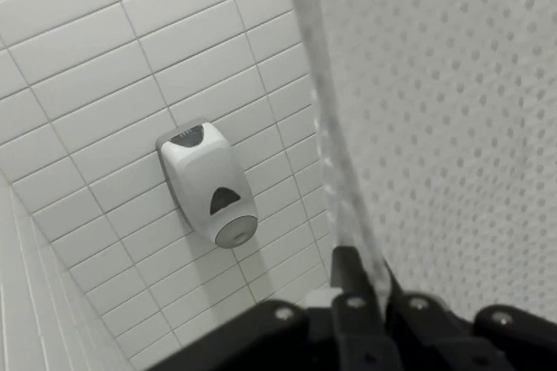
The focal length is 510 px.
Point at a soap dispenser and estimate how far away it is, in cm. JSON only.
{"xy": [211, 182], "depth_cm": 112.1}
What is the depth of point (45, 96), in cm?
101.7
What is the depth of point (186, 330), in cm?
141.5
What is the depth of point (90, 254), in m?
1.19
